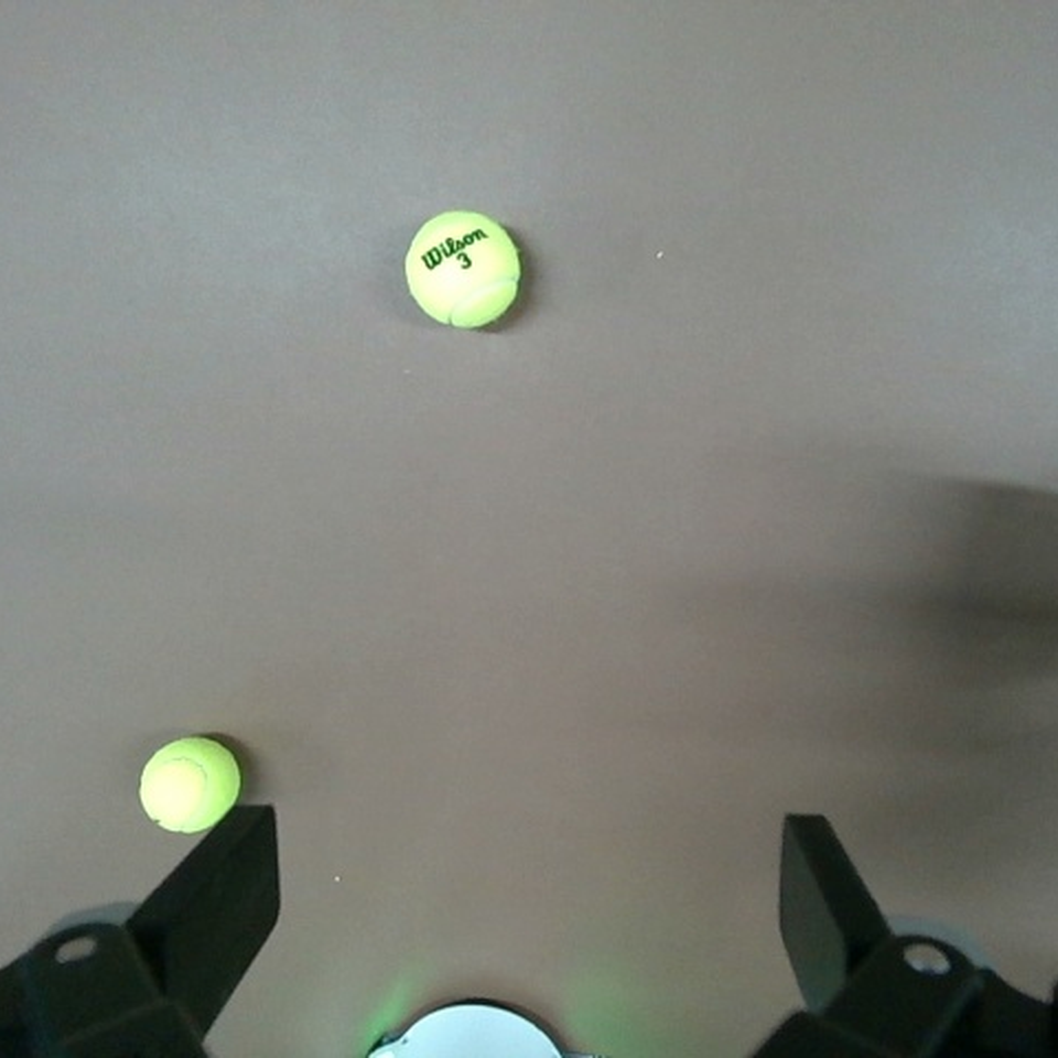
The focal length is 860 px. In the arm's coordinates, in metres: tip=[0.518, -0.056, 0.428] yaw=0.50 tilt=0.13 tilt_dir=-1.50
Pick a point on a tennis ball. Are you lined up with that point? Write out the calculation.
Tennis ball: at (461, 258)
Where the gripper would land: (604, 496)
Gap right in the picture ≈ -0.078 m
Gap up in the picture ≈ 0.152 m
Picture right, in the arm's axes = (cos(yaw), sin(yaw)) = (cos(0.50), sin(0.50)) = (0.878, 0.479)
Picture up, in the arm's axes = (-sin(yaw), cos(yaw)) = (-0.479, 0.878)
Move = gap right · picture right + gap up · picture up = -0.078 · (0.878, 0.479) + 0.152 · (-0.479, 0.878) = (-0.141, 0.096) m
New position = tip + move = (0.518, -0.056) + (-0.141, 0.096) = (0.377, 0.040) m
Length of the move = √((-0.141)² + 0.096²) = 0.171 m
Lined up (within 0.02 m)? 0.171 ≥ 0.02, so no
